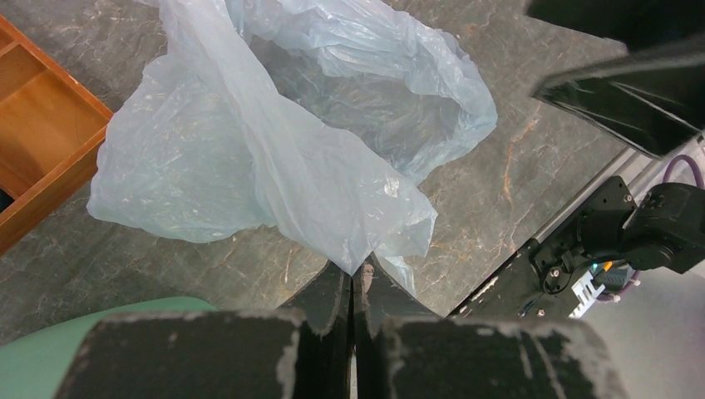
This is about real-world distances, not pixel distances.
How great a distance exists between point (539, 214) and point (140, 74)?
0.48 m

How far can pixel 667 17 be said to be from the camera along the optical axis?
229 mm

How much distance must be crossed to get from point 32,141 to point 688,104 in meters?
0.46

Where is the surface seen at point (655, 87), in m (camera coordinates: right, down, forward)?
(0.152, -0.058, 0.181)

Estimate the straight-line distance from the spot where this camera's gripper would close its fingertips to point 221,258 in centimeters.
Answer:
23.5

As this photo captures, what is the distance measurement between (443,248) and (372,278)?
13.27 inches

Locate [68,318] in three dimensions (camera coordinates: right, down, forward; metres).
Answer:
(-0.246, 0.100, 0.302)

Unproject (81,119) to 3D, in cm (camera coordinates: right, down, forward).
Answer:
(-24.1, -7.1, 30.9)

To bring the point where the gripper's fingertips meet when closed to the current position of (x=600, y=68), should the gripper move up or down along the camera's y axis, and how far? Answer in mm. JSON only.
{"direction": "up", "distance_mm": 87}

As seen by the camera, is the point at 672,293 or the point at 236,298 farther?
the point at 672,293

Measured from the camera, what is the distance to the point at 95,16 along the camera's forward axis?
0.32 m

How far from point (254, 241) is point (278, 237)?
0.02 m

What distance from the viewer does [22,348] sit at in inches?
11.43

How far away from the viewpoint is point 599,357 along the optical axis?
3.1 cm

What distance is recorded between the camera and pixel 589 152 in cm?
50.5

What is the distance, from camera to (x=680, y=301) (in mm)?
544

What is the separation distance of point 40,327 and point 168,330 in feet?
1.22

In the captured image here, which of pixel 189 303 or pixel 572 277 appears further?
pixel 572 277

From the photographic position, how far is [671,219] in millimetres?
363

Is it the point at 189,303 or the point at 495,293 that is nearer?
the point at 189,303

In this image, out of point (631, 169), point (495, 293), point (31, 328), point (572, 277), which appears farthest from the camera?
point (631, 169)

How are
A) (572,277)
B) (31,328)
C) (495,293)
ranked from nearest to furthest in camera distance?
1. (31,328)
2. (495,293)
3. (572,277)

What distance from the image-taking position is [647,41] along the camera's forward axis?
241 millimetres

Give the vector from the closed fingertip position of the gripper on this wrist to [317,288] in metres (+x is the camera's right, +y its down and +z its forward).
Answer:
(-0.008, 0.004, -0.056)

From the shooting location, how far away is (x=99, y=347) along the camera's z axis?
3.2cm

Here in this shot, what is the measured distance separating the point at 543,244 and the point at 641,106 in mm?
303

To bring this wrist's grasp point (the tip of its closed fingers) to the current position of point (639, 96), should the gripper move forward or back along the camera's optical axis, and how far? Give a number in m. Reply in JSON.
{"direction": "forward", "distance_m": 0.038}
